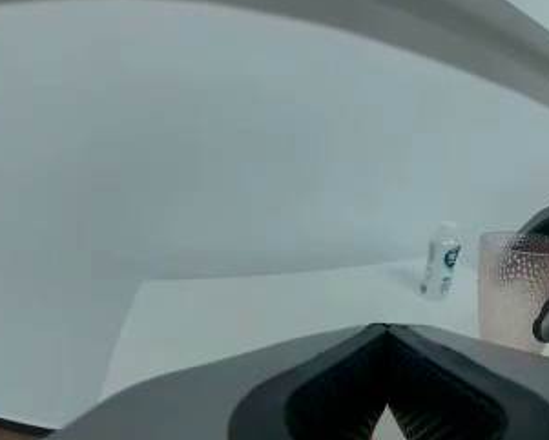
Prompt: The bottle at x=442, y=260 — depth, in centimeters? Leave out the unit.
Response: 49

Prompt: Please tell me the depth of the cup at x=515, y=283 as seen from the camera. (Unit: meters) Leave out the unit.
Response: 0.14

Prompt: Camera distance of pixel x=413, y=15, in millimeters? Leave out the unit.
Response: 514

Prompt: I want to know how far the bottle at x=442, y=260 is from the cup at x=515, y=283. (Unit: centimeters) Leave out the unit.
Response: 40

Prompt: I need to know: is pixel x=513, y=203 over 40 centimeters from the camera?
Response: Yes

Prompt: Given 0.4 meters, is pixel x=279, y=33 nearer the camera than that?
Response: No

